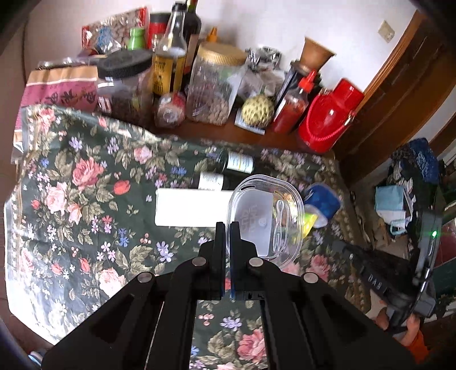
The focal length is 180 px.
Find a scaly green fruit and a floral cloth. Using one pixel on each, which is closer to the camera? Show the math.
Scaly green fruit: at (258, 111), depth ~ 33.5 cm
Floral cloth: at (85, 199), depth ~ 20.4 cm
Depths: 20.4 < 33.5
Closer: floral cloth
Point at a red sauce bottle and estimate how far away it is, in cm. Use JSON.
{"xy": [293, 105], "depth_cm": 33.8}
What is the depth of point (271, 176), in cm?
32.3
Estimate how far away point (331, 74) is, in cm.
51.9
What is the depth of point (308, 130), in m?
0.35
